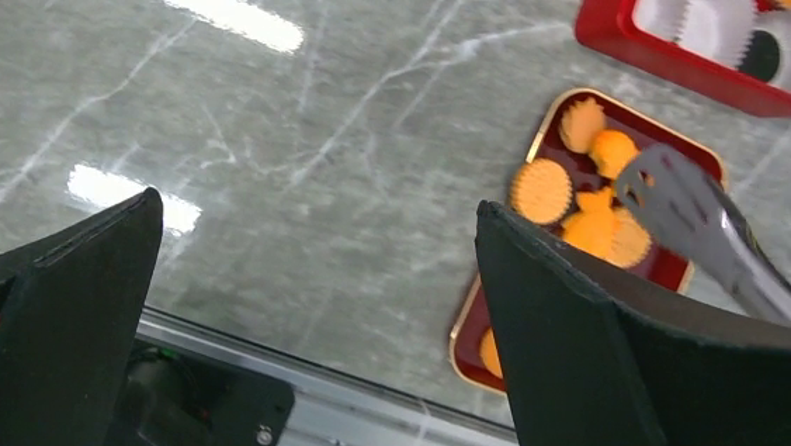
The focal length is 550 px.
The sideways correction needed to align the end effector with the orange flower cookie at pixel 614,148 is 21 centimetres right.
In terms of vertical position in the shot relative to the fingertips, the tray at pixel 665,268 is further down.
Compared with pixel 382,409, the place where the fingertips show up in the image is higher.
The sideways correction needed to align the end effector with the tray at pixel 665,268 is 27 centimetres right.
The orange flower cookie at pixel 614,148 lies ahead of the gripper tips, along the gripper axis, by 18 centimetres.
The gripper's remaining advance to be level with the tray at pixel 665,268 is 13 centimetres.
